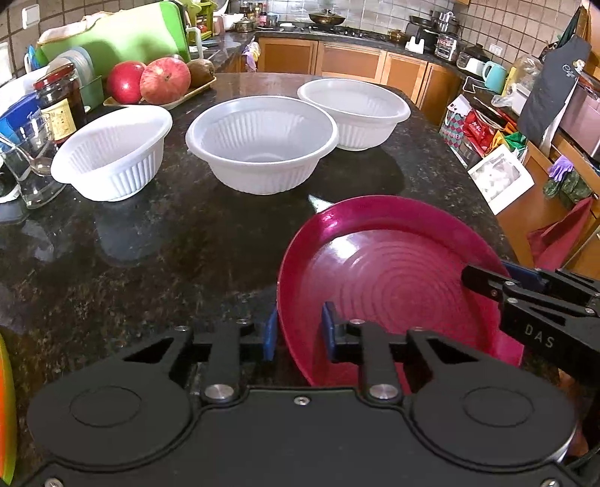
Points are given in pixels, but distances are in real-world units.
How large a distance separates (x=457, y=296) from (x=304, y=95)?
0.25 m

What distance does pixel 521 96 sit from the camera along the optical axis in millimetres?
1088

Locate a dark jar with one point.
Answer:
(60, 102)

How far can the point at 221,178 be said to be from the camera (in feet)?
0.71

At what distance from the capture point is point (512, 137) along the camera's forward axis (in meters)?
1.20

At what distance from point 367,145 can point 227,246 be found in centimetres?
19.0

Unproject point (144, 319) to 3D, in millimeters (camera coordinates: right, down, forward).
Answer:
(-107, 50, 163)

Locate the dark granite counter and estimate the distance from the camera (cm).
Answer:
(150, 254), 19.7 cm

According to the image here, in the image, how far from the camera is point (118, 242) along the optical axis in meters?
0.20

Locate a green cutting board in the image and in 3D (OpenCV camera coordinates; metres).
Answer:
(124, 38), at (-0.373, -0.433, 0.371)

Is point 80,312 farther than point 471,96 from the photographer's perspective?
No

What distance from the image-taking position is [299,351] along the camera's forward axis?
0.475 feet

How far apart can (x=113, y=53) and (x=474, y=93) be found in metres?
2.17

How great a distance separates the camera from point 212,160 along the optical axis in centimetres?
18.7

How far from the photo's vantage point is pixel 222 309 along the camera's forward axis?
0.17m

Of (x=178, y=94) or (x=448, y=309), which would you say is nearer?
(x=448, y=309)

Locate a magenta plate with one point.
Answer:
[389, 276]

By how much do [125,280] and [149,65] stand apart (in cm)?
33.6

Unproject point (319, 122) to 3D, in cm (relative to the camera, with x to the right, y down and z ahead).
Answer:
(1.6, -11.3, 24.0)

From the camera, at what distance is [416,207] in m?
0.22

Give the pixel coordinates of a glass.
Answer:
[29,168]

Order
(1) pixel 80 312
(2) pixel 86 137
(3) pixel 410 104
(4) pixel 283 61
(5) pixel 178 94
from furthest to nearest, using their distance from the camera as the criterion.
(4) pixel 283 61 > (3) pixel 410 104 > (5) pixel 178 94 > (2) pixel 86 137 > (1) pixel 80 312
